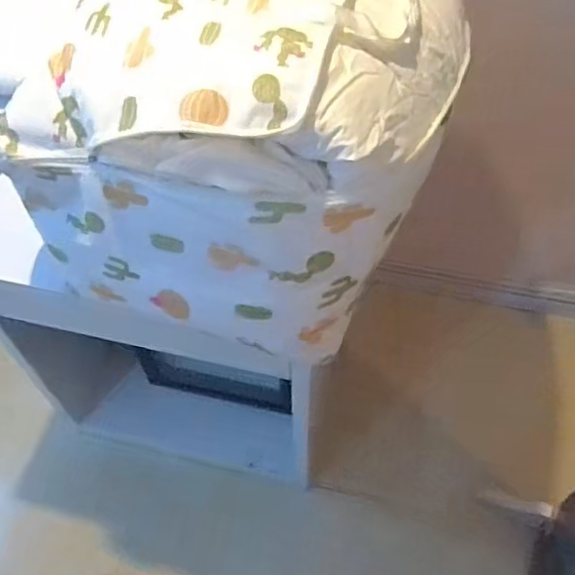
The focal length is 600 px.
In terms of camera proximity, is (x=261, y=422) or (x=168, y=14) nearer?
(x=168, y=14)

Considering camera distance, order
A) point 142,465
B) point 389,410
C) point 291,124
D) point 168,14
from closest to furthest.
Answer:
point 291,124
point 168,14
point 142,465
point 389,410

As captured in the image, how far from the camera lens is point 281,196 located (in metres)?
0.625

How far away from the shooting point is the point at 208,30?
0.620 m

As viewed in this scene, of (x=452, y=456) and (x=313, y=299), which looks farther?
(x=452, y=456)

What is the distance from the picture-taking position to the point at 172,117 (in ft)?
1.925

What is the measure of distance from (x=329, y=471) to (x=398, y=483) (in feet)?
0.602

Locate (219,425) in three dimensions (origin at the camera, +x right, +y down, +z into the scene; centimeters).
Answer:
(-17.7, 35.3, 156.0)

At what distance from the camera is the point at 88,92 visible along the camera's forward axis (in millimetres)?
635

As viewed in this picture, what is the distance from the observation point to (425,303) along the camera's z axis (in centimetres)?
176.2

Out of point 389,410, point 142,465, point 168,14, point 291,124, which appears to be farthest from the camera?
point 389,410

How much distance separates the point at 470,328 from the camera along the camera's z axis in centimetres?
171.2

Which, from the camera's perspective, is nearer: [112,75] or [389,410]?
[112,75]

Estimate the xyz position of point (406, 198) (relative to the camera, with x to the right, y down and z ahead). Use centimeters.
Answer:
(14.1, -10.6, 71.0)

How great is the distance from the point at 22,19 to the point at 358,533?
1.448m

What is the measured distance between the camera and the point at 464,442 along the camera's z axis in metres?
1.626

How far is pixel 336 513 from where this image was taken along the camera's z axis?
1.639m

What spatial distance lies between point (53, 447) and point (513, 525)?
112.7 cm

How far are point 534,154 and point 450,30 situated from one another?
0.896 metres

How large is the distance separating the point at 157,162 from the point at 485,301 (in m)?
1.292

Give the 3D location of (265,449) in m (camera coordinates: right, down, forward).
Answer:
(-0.059, 0.409, 1.552)

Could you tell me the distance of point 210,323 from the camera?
75.0cm

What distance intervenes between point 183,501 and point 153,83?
1229mm
